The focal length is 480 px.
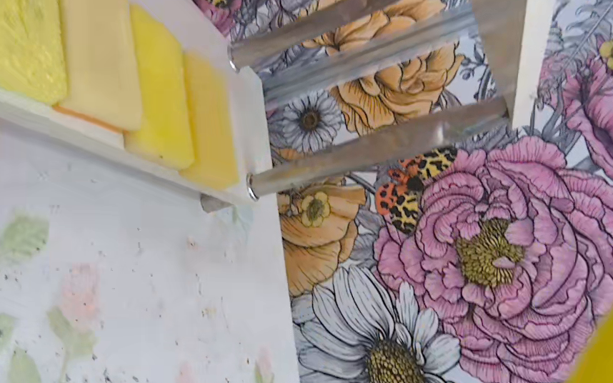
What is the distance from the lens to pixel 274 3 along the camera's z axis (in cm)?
77.1

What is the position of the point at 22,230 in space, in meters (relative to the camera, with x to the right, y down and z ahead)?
(-0.200, 0.025, 0.314)

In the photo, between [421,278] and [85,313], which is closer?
[85,313]

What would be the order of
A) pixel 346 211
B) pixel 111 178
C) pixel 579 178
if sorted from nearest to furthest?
pixel 111 178 < pixel 579 178 < pixel 346 211

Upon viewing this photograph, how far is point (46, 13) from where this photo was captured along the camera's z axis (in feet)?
0.897

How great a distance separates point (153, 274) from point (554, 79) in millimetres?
687

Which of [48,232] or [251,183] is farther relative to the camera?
[251,183]

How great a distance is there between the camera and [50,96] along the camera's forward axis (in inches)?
10.51

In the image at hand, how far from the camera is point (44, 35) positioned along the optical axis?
0.268 meters

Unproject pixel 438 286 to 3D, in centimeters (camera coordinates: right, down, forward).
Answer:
(19.8, 13.8, 78.9)

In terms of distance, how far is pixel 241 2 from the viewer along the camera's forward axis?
0.756 meters

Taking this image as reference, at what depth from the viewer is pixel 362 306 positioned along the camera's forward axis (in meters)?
0.818

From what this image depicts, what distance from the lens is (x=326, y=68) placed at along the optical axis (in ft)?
3.076

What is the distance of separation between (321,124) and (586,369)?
0.784 m

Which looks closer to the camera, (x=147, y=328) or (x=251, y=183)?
(x=147, y=328)

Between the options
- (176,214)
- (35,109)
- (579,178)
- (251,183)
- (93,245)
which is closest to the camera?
(35,109)

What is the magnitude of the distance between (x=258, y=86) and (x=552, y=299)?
55.7 cm

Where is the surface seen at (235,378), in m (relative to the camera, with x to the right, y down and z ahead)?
(-0.085, 0.200, 0.548)

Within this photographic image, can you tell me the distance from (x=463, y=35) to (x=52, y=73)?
77.4cm

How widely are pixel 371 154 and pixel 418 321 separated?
37.5 cm

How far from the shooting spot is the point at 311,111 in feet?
3.136

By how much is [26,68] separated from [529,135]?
2.446 ft

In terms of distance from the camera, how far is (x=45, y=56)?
0.866ft
